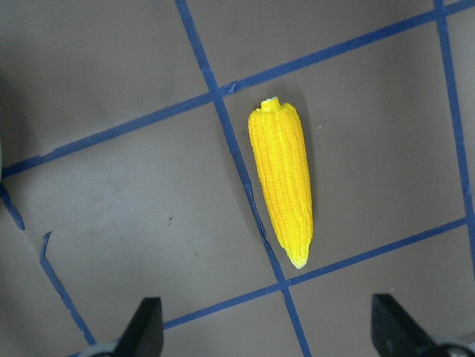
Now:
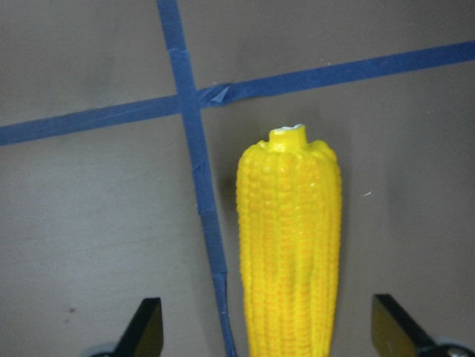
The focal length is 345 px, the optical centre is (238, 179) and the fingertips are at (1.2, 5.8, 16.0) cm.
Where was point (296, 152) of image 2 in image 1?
[275, 110]
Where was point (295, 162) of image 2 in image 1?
[275, 115]
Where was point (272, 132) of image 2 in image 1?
[262, 103]
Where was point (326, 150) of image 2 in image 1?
[290, 107]
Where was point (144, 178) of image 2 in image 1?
[199, 139]
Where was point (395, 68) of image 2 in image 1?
[320, 58]
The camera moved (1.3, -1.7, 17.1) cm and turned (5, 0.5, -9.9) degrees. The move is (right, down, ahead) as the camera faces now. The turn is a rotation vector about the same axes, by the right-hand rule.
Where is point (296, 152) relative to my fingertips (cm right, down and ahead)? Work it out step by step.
Same point in image 1: (275, 110)
Lens distortion: small, but the shift is too small to rely on once the turn is undone
Depth ~ 15.6 cm
Right of the camera = (x - centre x) * depth / focal length = (296 - 238) * 15.6 / 345 = 2.6 cm
Down from the camera = (y - centre y) * depth / focal length = (152 - 179) * 15.6 / 345 = -1.2 cm
Offset = (right, down, depth) - fingertips = (2.6, -1.2, 15.6) - (1.2, 5.8, 16.0) = (1.4, -7.0, -0.4) cm
Between the fingers? no
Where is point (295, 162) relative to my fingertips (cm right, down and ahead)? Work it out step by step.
Same point in image 1: (275, 115)
Lens distortion: small
With the camera's turn undone = (275, 115) rotated by (-5, -0.5, 9.9) degrees = (279, 153)
Shift in x = 279 - 295 = -16 px
Pixels from centre = 279 - 238 = 41 px
Depth = (focal length * move right - pixels from centre * move ahead) / shift = (345 * 1.3 - 41 * 17.1) / (-16) = (448.5 - 701.1) / (-16) = -252.6 / (-16) = 15.8 cm
Right of the camera = (x - centre x) * depth / focal length = (295 - 238) * 15.8 / 345 = 2.6 cm
Down from the camera = (y - centre y) * depth / focal length = (162 - 179) * 15.8 / 345 = -0.8 cm
Offset = (right, down, depth) - fingertips = (2.6, -0.8, 15.8) - (1.2, 5.8, 16.0) = (1.4, -6.6, -0.2) cm
Between the fingers? no
